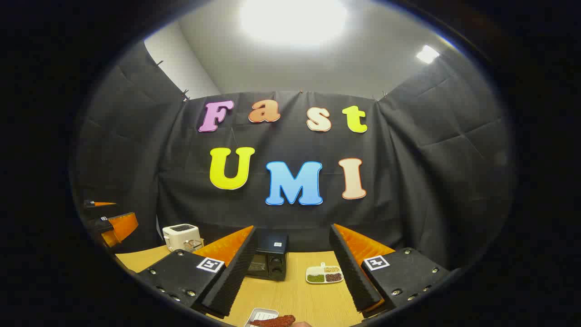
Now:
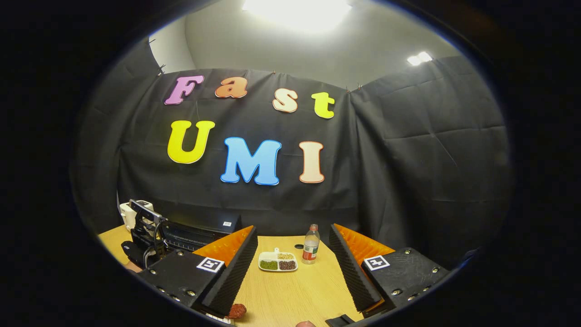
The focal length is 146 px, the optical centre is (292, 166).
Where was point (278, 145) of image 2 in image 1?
[319, 165]
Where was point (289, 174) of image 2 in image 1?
[332, 192]
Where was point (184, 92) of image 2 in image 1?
[217, 119]
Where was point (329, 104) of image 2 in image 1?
[361, 118]
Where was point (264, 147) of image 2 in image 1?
[305, 169]
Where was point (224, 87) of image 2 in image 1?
[257, 112]
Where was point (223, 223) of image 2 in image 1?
[274, 244]
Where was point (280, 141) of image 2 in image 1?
[320, 162]
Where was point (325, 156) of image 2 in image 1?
[364, 171]
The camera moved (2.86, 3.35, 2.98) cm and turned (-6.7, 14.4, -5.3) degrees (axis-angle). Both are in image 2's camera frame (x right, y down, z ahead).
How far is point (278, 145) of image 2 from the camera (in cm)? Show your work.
Match in image 1: (319, 165)
Lens distortion: small
Corrected for the turn = (319, 165) rotated by (6.7, -14.4, 5.3) degrees = (283, 149)
Parallax in x = 283 - 278 = 5 px, too small to triangulate
Depth by eye ≈ 85.2 cm
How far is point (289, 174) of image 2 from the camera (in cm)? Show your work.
Match in image 1: (332, 192)
Lens distortion: small
Corrected for the turn = (332, 192) rotated by (6.7, -14.4, 5.3) degrees = (292, 176)
Parallax in x = 292 - 289 = 3 px, too small to triangulate
Depth by eye ≈ 84.9 cm
